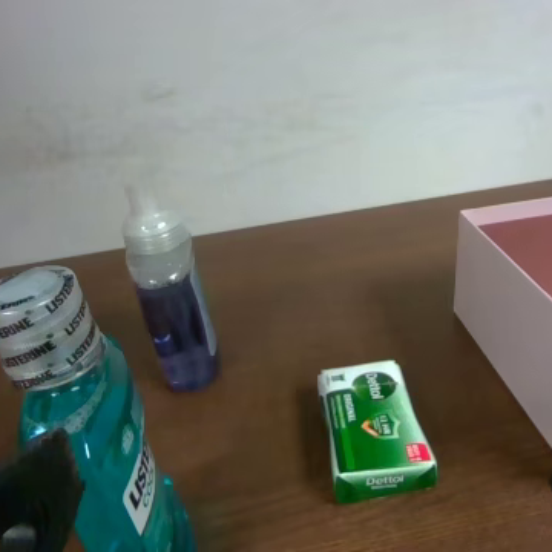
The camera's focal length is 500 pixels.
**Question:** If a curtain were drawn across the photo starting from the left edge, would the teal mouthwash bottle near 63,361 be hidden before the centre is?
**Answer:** yes

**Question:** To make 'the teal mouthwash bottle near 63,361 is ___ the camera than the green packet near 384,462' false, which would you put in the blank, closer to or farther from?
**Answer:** farther from

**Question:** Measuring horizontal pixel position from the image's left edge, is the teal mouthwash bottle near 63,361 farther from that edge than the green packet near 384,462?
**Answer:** no

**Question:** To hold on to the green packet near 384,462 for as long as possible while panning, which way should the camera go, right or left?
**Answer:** right

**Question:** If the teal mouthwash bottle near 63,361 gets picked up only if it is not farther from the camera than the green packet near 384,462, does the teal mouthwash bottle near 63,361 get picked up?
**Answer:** yes

